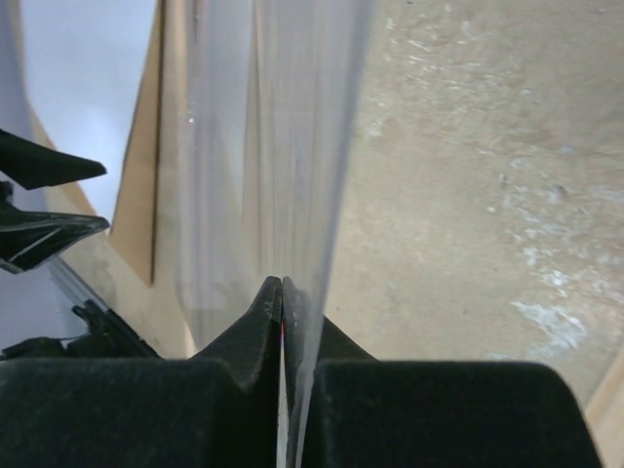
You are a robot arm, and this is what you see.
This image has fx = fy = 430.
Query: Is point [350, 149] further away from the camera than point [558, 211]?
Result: yes
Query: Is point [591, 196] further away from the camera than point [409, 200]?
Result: no
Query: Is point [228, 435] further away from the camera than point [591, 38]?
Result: no
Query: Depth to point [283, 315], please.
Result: around 0.108 m
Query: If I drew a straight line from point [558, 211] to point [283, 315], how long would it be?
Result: around 0.147 m
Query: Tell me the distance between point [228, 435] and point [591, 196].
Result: around 0.191 m
